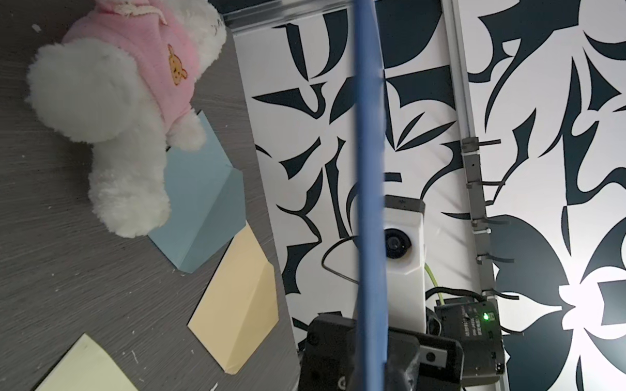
Checking: how far is pixel (614, 314) from my camera right now?
(A) 16 in
(B) 25 in
(C) 39 in
(D) 10 in
B
how far is pixel (411, 363) from pixel (593, 79) in real life
(A) 7 in
(B) 28 in
(C) 14 in
B
Along the viewing direction, how far away is pixel (9, 71)?
(A) 14 in
(B) 7 in
(C) 10 in
A
Which is nearest the camera out of pixel (411, 363) and pixel (534, 59)?
(A) pixel (411, 363)
(B) pixel (534, 59)
A
Any idea how far pixel (9, 71) is from pixel (534, 59)?
(A) 47 in
(B) 30 in
(C) 73 in
(D) 19 in
B
